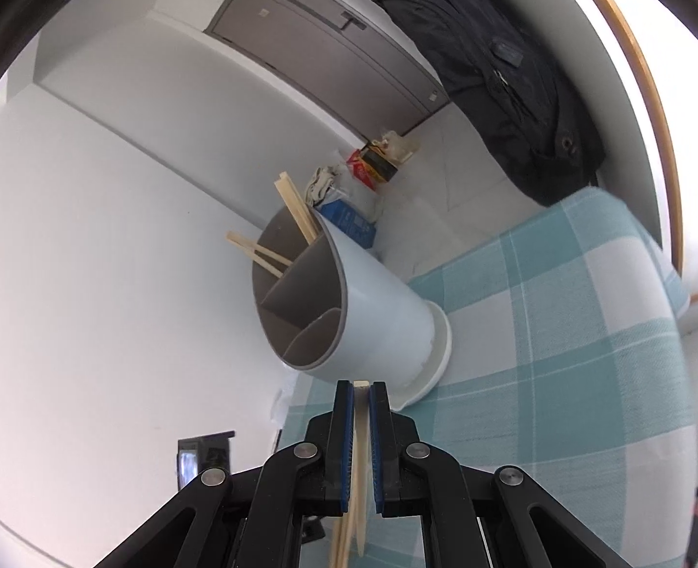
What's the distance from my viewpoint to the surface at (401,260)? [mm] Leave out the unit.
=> 1211
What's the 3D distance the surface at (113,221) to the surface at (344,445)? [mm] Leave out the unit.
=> 1329
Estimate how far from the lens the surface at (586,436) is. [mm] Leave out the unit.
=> 116
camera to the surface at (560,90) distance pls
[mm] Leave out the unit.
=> 239
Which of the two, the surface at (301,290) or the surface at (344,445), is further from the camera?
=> surface at (301,290)
